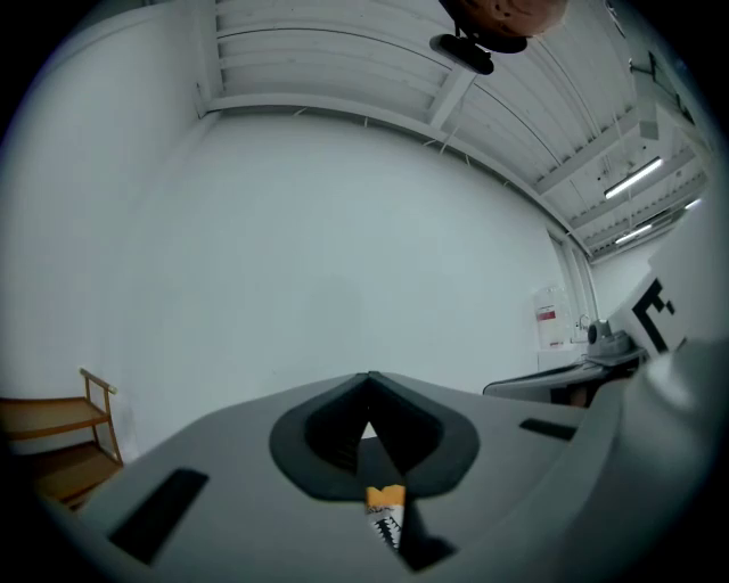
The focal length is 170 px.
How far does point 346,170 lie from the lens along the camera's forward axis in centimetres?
89.2

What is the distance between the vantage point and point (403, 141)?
116.6 centimetres

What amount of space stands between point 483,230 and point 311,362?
138.6 cm

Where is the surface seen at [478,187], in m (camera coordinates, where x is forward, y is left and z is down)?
(1.297, -1.031, -0.974)

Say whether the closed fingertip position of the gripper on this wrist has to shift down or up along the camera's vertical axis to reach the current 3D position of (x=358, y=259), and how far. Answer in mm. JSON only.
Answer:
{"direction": "up", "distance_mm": 198}

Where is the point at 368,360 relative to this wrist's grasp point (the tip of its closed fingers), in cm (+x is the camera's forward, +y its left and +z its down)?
(54.3, 0.7, 22.0)

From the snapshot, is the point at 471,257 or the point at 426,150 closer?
the point at 471,257

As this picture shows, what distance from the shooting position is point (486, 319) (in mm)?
885

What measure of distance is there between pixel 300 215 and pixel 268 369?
0.67 metres

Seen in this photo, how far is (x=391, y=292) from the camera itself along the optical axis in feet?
2.49

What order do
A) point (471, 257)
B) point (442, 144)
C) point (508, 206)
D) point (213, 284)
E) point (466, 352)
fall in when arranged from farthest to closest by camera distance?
point (508, 206), point (442, 144), point (471, 257), point (466, 352), point (213, 284)

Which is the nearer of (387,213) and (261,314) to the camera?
(261,314)

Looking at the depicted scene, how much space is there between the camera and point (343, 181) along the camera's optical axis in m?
0.86

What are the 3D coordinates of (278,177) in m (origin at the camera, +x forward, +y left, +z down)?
(0.754, 0.477, -0.609)

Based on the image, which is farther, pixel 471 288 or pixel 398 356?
pixel 471 288

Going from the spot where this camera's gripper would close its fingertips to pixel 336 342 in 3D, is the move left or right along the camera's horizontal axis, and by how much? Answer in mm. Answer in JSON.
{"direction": "left", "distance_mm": 130}

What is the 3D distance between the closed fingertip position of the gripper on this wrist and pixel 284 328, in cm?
59.1

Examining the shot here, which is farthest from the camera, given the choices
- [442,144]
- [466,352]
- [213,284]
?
[442,144]

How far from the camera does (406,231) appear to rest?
87.7 centimetres

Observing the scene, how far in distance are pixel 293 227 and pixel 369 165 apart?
66.8 centimetres

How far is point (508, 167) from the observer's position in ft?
4.47

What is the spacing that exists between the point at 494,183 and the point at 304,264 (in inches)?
83.94

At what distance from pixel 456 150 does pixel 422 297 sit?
1.64 meters

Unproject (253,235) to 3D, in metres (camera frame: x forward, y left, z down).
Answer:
(0.647, 0.499, -0.245)

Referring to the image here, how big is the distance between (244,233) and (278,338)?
477 mm

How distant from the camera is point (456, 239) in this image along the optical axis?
978 mm

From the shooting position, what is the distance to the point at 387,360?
67.2cm
